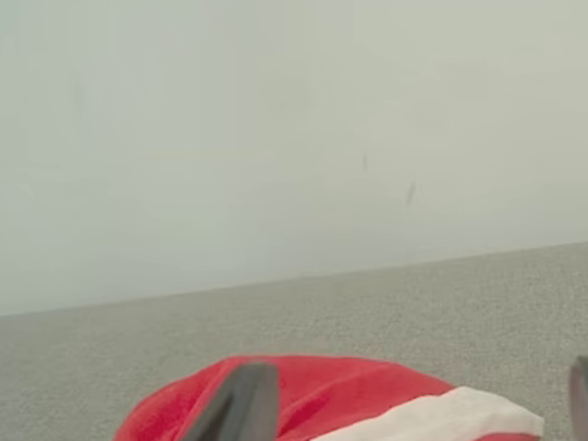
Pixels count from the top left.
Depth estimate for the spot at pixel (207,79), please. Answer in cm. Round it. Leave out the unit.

68

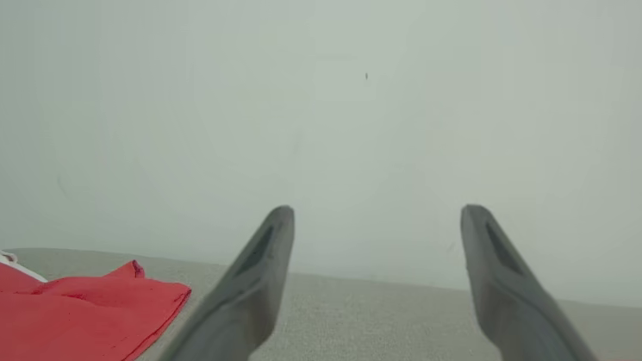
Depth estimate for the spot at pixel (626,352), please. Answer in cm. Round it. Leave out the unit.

40

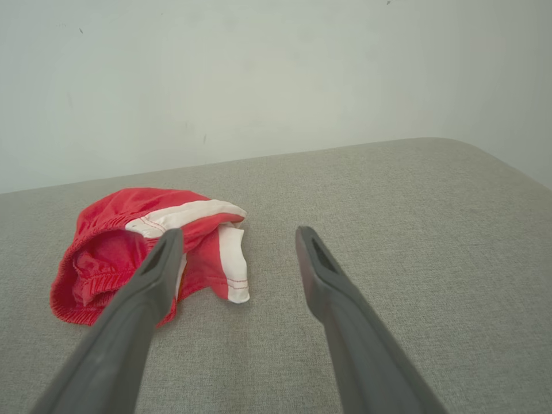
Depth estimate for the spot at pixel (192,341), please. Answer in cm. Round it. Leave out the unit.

20

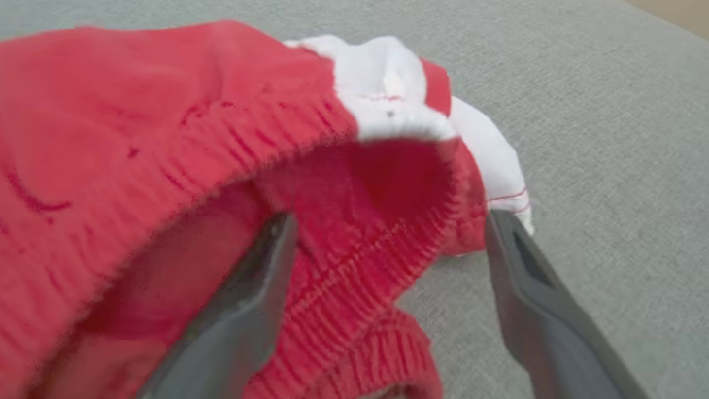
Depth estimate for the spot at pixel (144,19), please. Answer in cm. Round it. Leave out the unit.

27

